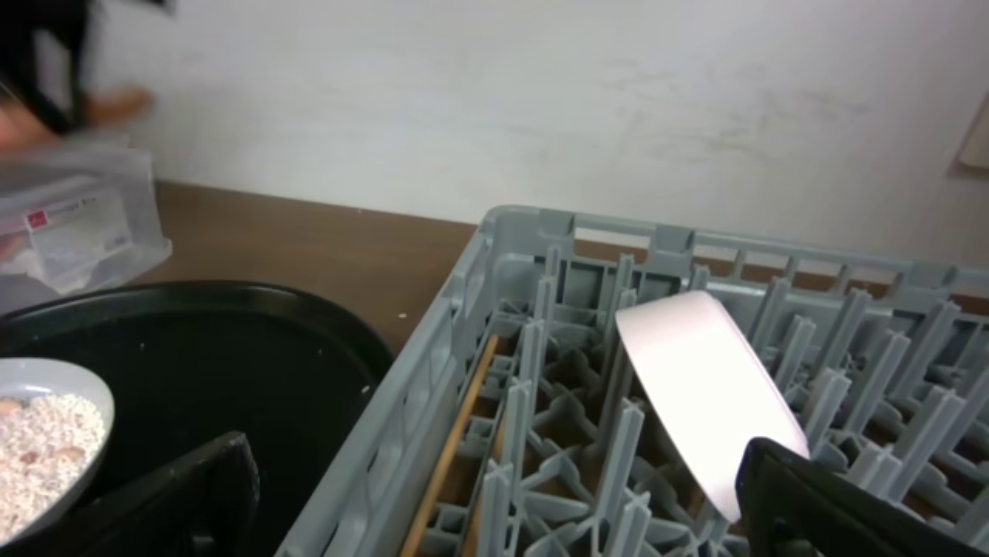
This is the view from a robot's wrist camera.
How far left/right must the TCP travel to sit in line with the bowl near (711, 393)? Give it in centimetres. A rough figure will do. About 10 centimetres right, I think.
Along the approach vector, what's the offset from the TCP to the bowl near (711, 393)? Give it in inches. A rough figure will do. 4 inches ahead.
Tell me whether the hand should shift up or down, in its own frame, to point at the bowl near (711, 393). It's down in the gripper's frame.
